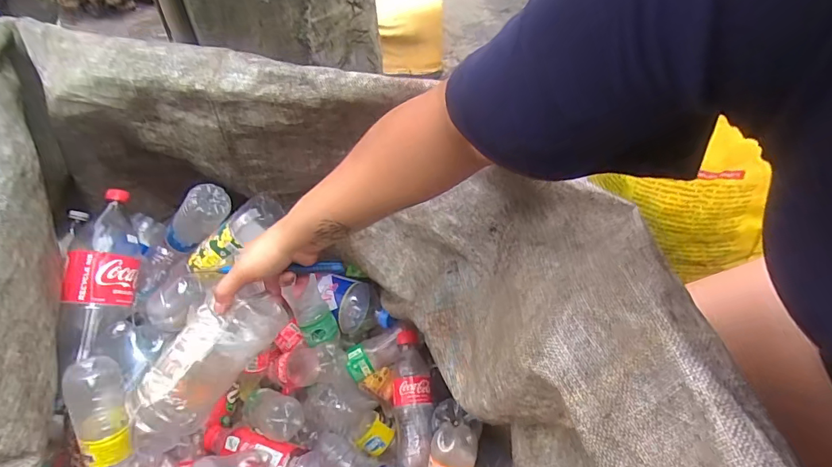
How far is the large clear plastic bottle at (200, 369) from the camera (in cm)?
48.7
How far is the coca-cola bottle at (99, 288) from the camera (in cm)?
68.6
